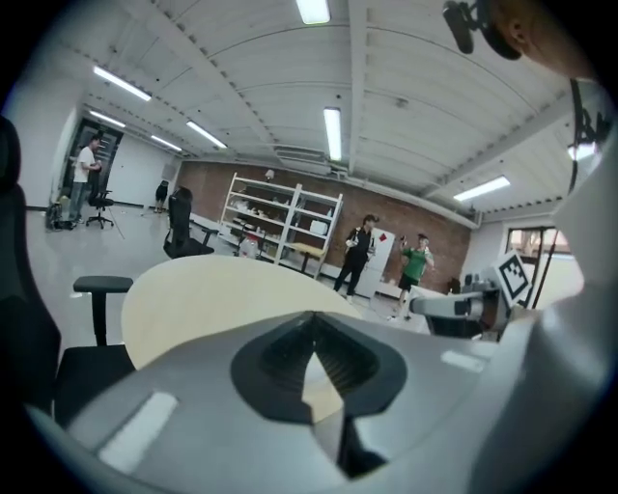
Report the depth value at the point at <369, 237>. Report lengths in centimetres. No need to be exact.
233cm.
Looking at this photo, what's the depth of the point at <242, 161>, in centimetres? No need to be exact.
393cm.
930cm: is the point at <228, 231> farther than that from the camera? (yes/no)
No.
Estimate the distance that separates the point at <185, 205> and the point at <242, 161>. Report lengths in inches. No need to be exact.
138in.
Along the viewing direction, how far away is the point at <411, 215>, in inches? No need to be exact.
126in.
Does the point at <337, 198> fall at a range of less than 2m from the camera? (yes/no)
No.
